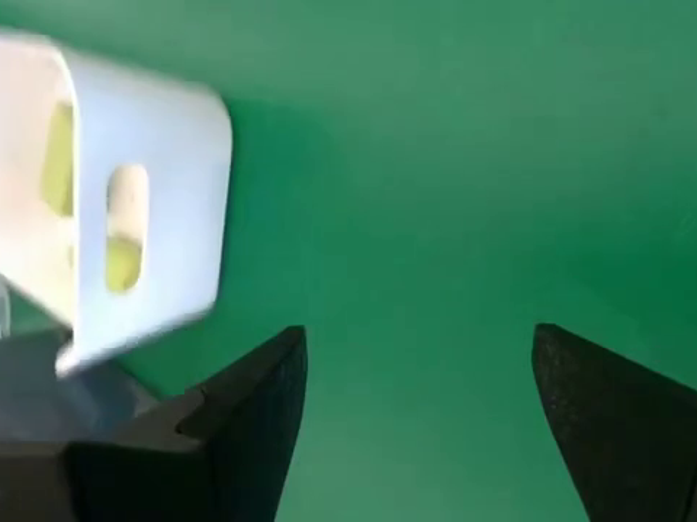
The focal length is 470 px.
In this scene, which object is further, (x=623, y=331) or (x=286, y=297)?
(x=286, y=297)

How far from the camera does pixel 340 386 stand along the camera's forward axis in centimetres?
22.4

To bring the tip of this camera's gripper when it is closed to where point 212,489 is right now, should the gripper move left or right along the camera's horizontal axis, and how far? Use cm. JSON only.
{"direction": "left", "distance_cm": 3.3}

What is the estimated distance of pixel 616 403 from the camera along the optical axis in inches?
2.85

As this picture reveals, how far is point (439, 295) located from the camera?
18.8cm

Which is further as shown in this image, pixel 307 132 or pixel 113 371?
pixel 113 371

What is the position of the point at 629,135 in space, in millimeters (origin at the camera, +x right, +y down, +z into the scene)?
(88, -39, 144)

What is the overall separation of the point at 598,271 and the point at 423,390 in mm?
86

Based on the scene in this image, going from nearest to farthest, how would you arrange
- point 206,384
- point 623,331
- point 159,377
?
point 206,384 < point 623,331 < point 159,377

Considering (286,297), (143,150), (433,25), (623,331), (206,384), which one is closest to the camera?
(206,384)

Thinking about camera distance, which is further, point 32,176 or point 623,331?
point 32,176

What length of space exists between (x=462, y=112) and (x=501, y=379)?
0.102 m

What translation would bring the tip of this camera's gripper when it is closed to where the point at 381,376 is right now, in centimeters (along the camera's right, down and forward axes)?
(-0.1, 3.2, 10.2)

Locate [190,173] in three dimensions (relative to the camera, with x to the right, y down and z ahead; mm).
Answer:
(-75, -42, 229)

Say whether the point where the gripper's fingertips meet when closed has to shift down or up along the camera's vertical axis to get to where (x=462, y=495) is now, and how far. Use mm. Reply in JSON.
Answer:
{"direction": "down", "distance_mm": 78}

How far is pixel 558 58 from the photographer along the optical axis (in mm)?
152

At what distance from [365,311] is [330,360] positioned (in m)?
0.033

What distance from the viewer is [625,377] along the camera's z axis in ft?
0.245

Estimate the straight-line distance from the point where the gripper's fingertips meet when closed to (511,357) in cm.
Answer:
8.2

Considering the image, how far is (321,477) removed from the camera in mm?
239

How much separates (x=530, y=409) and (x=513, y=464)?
0.025 m

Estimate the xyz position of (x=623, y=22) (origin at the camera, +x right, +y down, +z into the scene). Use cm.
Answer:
(8.4, -7.3, 14.1)

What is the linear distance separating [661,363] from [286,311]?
0.159 meters

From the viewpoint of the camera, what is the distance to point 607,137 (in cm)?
14.7

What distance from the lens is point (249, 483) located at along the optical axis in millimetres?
72

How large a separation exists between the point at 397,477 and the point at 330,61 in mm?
186

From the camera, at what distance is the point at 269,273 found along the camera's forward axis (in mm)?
239
